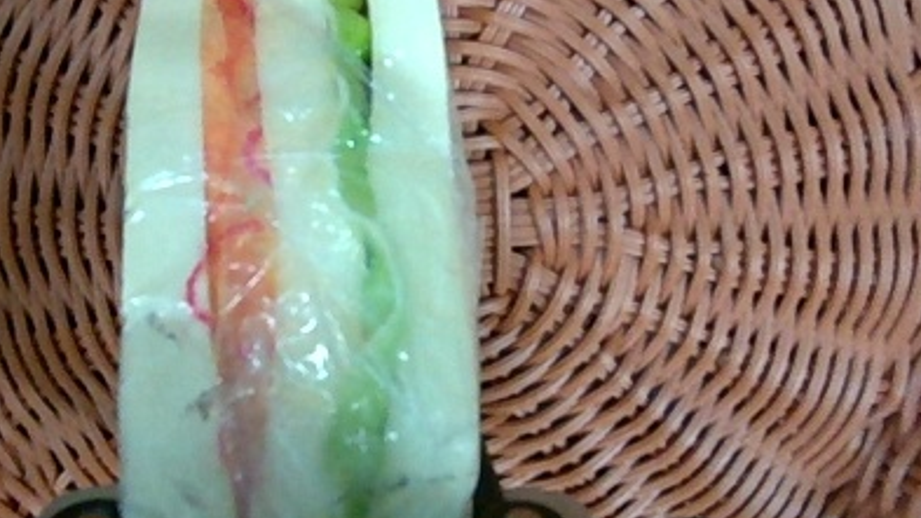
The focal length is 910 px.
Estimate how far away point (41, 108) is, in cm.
18.9
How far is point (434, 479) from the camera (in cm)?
11.6
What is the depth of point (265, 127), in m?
0.13
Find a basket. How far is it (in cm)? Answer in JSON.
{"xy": [772, 50], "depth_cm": 18.1}
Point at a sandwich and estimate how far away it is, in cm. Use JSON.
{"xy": [289, 352], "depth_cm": 11.6}
